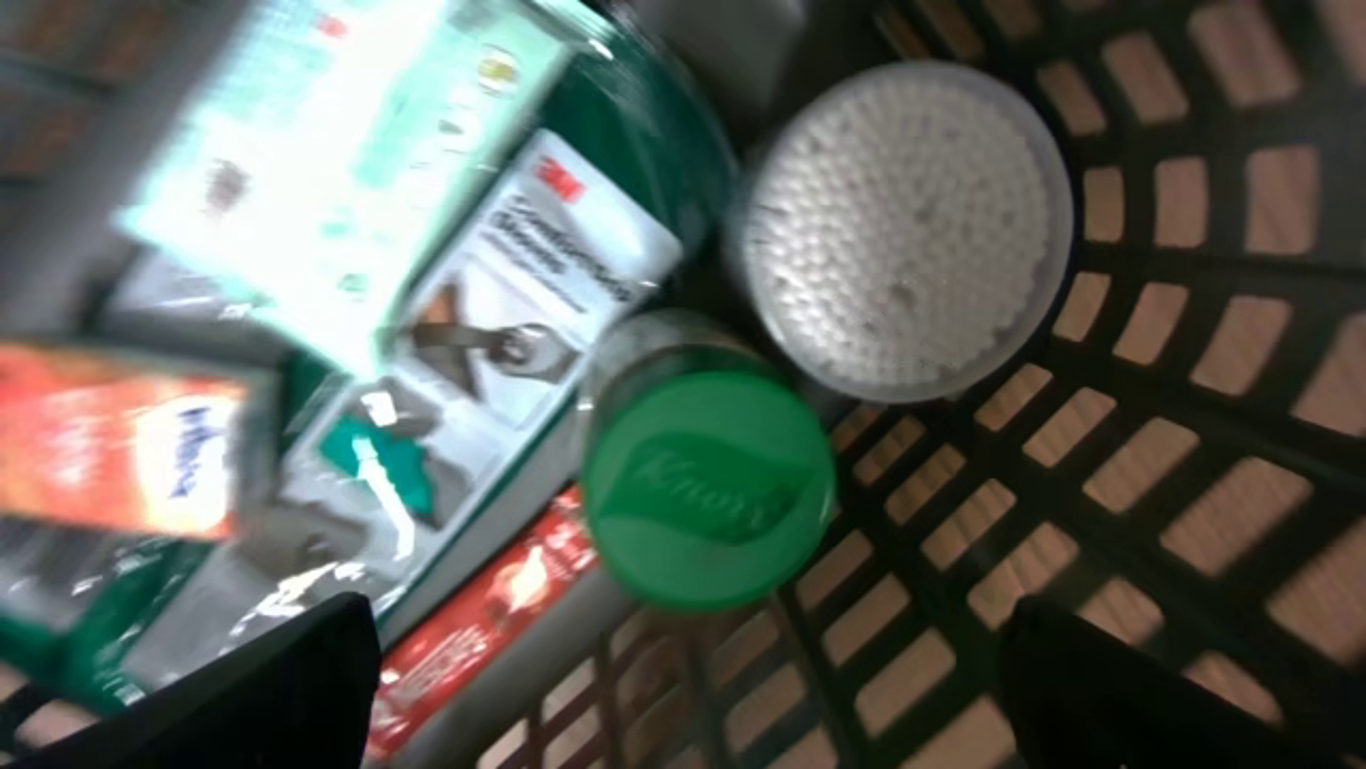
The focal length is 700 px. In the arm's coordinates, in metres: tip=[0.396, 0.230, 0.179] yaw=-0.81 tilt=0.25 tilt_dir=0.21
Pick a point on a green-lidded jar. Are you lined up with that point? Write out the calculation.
Green-lidded jar: at (707, 490)
Where the gripper would land: (643, 453)
Gap right in the picture ~ 0.016 m
Gap up in the picture ~ -0.010 m
Picture right, in the arm's axes = (cos(yaw), sin(yaw)) = (cos(-0.81), sin(-0.81)) = (0.689, -0.724)
Picture up, in the arm's axes = (-sin(yaw), cos(yaw)) = (0.724, 0.689)
Move = gap right * picture right + gap up * picture up = 0.016 * (0.689, -0.724) + (-0.010) * (0.724, 0.689) = (0.004, -0.018) m
New position = tip + move = (0.396, 0.230) + (0.004, -0.018) = (0.400, 0.212) m
Length of the move = sqrt(0.004**2 + (-0.018)**2) = 0.018 m
Lined up (within 0.02 m)? 0.018 < 0.02, so yes
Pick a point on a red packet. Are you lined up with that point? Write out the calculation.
Red packet: at (481, 620)
Where the gripper would land: (643, 453)
Gap right in the picture ~ -0.055 m
Gap up in the picture ~ -0.091 m
Picture right, in the arm's axes = (cos(yaw), sin(yaw)) = (cos(-0.81), sin(-0.81)) = (0.689, -0.724)
Picture up, in the arm's axes = (-sin(yaw), cos(yaw)) = (0.724, 0.689)
Move = gap right * picture right + gap up * picture up = -0.055 * (0.689, -0.724) + (-0.091) * (0.724, 0.689) = (-0.104, -0.023) m
New position = tip + move = (0.396, 0.230) + (-0.104, -0.023) = (0.292, 0.207) m
Length of the move = sqrt((-0.104)**2 + (-0.023)**2) = 0.107 m
Lined up (within 0.02 m)? 0.107 >= 0.02, so no
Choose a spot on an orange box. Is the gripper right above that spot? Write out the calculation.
Orange box: at (129, 436)
Where the gripper would land: (643, 453)
Gap right in the picture ~ -0.143 m
Gap up in the picture ~ -0.006 m, ignoring height (the point only appears above the landing spot because of the viewpoint)
Picture right, in the arm's axes = (cos(yaw), sin(yaw)) = (cos(-0.81), sin(-0.81)) = (0.689, -0.724)
Picture up, in the arm's axes = (-sin(yaw), cos(yaw)) = (0.724, 0.689)
Move = gap right * picture right + gap up * picture up = -0.143 * (0.689, -0.724) + (-0.006) * (0.724, 0.689) = (-0.103, 0.099) m
New position = tip + move = (0.396, 0.230) + (-0.103, 0.099) = (0.293, 0.329) m
Length of the move = sqrt((-0.103)**2 + 0.099**2) = 0.143 m
Lined up (within 0.02 m)? 0.143 >= 0.02, so no
